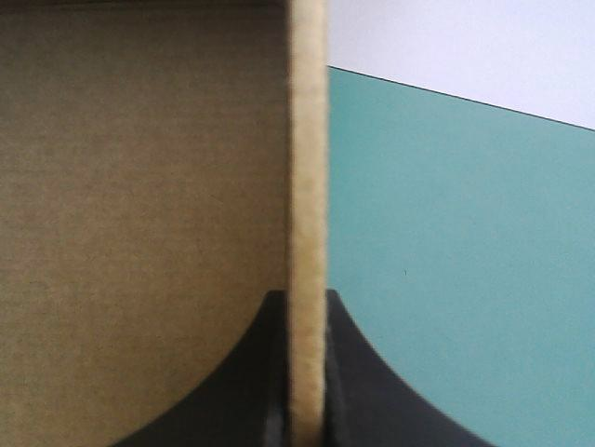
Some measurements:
Of the spot at pixel (367, 124) and the spot at pixel (495, 297), the one nearer the lens is the spot at pixel (495, 297).
Of the spot at pixel (392, 397) and the spot at pixel (557, 232), the one nearer the lens is the spot at pixel (392, 397).
Of the spot at pixel (495, 360) and the spot at pixel (456, 23), the one nearer the lens is the spot at pixel (495, 360).
The vector from the spot at pixel (367, 124) to the spot at pixel (456, 23) has a length of 16.3 centimetres.
The range from the camera to the spot at pixel (552, 203) is 44.4 centimetres.
